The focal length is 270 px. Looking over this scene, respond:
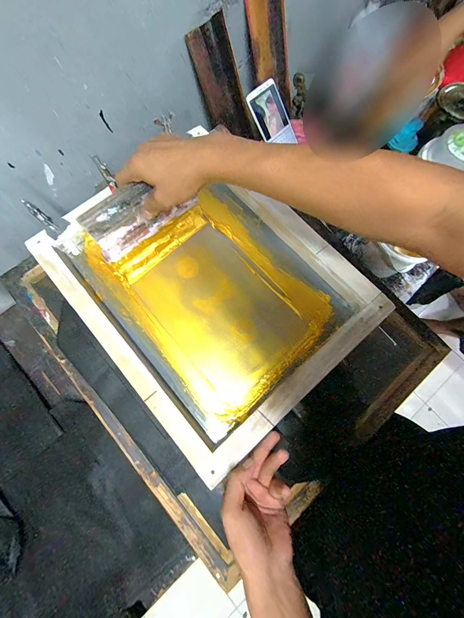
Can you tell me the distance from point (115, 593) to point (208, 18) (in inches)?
40.50

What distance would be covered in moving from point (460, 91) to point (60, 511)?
3.880 feet

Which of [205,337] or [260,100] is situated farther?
[260,100]

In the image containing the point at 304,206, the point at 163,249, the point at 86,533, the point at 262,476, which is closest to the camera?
the point at 304,206

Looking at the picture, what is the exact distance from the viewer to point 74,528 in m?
0.518

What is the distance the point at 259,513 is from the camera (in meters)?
0.334

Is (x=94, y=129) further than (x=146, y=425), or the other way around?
(x=94, y=129)

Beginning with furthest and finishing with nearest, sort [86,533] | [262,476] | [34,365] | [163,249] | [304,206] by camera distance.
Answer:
1. [34,365]
2. [86,533]
3. [163,249]
4. [262,476]
5. [304,206]

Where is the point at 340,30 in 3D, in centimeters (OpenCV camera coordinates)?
(28.4, -72.7, 71.7)

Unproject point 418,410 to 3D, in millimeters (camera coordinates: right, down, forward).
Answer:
(878, 478, 1293)

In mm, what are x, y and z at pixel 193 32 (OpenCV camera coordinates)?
(-66, -478, 475)

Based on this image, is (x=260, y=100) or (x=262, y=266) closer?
(x=262, y=266)

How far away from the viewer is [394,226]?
253 millimetres

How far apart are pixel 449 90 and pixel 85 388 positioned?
0.935 metres

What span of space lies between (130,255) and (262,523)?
40.4 centimetres

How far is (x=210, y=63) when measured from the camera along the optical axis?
0.515 m

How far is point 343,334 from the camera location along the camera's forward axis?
0.398m

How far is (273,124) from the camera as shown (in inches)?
22.53

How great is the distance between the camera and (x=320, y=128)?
91.4cm

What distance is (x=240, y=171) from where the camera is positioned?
29.6 centimetres

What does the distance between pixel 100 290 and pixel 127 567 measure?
0.507m

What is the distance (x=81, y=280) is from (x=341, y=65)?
901 millimetres

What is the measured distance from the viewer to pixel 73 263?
0.466 metres
